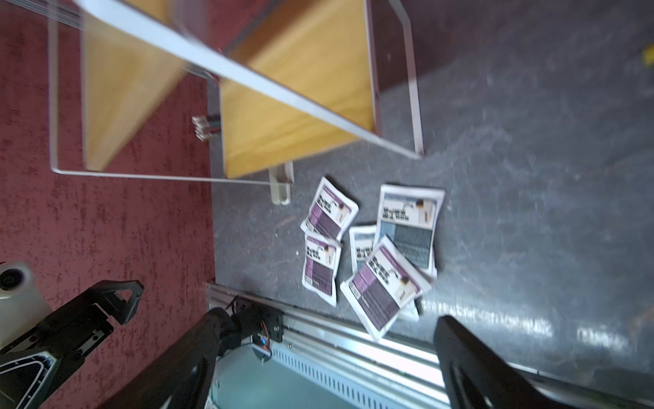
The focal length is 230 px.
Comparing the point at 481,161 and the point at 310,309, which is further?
the point at 310,309

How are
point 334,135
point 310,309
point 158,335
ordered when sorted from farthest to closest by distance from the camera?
point 158,335 > point 310,309 > point 334,135

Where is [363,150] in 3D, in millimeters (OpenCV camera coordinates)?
(73, -85, 415)

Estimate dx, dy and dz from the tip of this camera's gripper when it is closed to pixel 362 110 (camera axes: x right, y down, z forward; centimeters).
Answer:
(4.0, -13.5, 13.6)

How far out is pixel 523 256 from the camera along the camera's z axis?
0.907 feet

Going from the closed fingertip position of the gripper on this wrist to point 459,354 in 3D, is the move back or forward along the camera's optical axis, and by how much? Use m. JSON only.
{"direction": "back", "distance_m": 0.019}

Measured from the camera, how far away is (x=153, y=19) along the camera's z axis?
0.08 m

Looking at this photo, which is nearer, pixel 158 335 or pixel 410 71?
pixel 410 71

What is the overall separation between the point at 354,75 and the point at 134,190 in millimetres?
745

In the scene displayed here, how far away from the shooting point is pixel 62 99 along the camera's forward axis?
1.909 ft

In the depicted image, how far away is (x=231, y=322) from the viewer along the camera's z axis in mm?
545

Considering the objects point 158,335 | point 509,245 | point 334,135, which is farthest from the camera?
point 158,335

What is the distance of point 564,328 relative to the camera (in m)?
0.26

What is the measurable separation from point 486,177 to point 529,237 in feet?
0.27

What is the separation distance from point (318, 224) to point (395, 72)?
28.7 centimetres

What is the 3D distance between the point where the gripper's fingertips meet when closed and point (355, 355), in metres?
0.41

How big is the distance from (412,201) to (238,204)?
506mm

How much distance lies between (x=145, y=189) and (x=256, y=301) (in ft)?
1.54

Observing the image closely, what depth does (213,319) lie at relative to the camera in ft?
0.30

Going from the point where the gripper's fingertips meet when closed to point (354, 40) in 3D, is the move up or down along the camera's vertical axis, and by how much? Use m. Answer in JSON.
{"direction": "up", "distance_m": 0.204}

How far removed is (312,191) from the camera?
49.6 centimetres

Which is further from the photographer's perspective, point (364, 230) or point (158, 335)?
point (158, 335)

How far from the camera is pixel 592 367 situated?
0.24m

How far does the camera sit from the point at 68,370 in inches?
10.19

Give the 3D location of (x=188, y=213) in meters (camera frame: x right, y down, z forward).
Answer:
(-0.461, 0.043, 0.790)

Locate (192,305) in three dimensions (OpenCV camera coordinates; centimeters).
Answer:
(-44.5, 33.4, 78.1)

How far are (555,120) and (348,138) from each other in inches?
9.34
